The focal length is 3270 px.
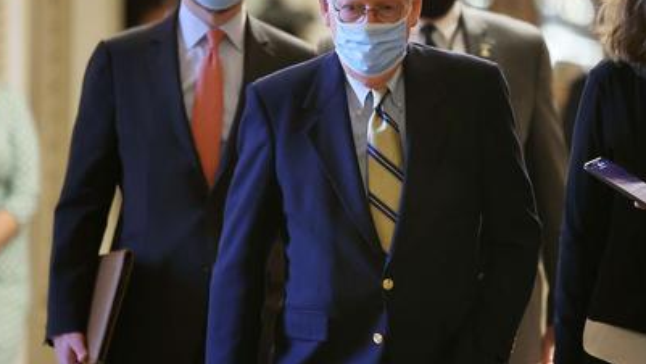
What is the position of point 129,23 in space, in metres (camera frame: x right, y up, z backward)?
(-1.01, 0.83, -17.12)

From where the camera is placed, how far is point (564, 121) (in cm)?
1339

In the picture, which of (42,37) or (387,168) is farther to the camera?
(42,37)

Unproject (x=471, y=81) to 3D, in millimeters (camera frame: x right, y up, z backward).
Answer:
(301, 204, -6631)

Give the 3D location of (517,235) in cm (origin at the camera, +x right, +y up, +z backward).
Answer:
(39, -11, -657)

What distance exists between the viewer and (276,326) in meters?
6.71

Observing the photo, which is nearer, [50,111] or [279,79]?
[279,79]

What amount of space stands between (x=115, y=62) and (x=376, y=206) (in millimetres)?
1490

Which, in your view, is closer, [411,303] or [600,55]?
[411,303]

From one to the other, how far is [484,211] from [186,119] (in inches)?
47.8

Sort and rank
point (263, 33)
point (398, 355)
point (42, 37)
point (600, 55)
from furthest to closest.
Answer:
point (600, 55), point (42, 37), point (263, 33), point (398, 355)

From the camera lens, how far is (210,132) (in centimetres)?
772

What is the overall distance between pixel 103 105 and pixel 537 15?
11.2 meters

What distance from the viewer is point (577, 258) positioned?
688 centimetres

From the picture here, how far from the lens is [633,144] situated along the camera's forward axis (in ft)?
22.3

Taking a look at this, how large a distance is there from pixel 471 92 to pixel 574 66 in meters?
11.5

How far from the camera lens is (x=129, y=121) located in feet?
25.2

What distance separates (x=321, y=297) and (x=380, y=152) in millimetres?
322

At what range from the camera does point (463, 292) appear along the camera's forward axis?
648 cm

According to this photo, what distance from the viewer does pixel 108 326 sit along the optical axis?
756 centimetres

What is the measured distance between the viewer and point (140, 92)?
7.72 m

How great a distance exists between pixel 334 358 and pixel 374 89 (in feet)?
1.84

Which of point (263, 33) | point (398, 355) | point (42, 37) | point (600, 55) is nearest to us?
point (398, 355)
